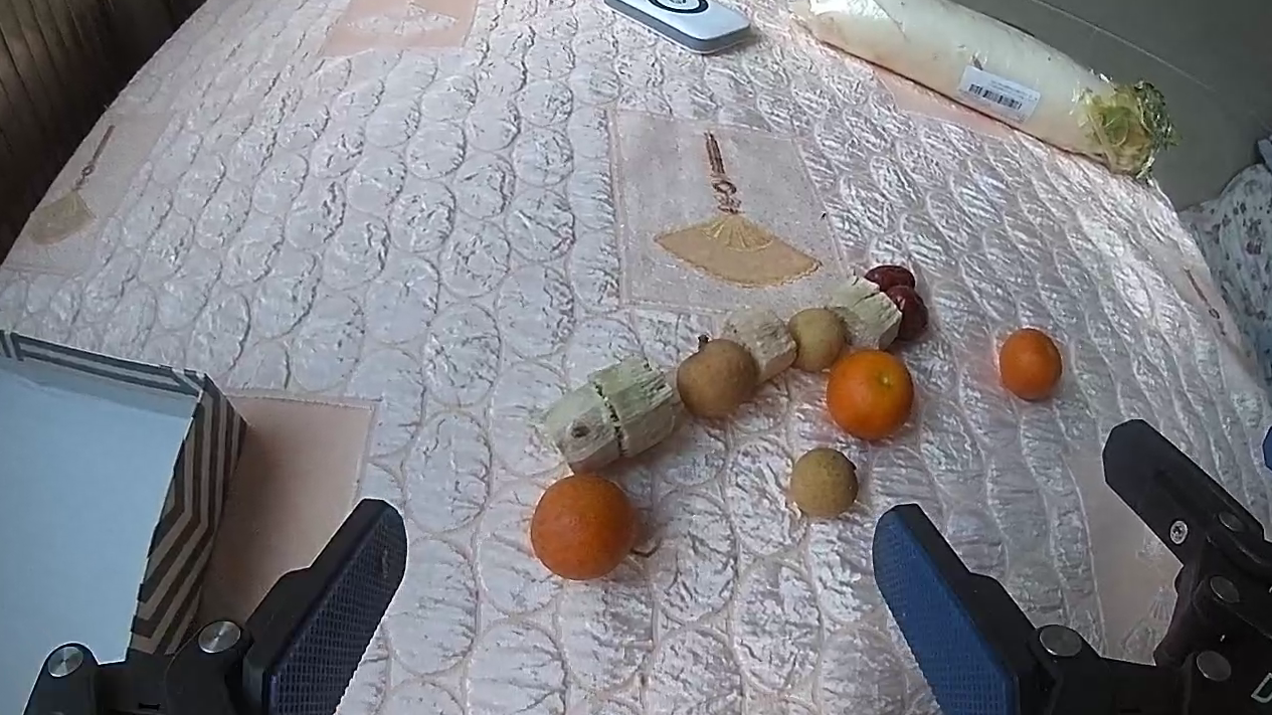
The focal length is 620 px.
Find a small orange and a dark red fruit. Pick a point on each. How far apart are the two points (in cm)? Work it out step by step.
Small orange: pixel (583, 526), depth ≈ 17.1 cm
Dark red fruit: pixel (912, 313), depth ≈ 24.3 cm
Difference in the image plane ≈ 14.7 cm
Depth difference = 24.3 - 17.1 = 7.2 cm
Total distance = sqrt(difference in the image plane^2 + depth difference^2) = sqrt(14.7^2 + 7.2^2) = 16.4 cm
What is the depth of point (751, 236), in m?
0.282
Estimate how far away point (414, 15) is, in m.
0.364
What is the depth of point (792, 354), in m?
0.229
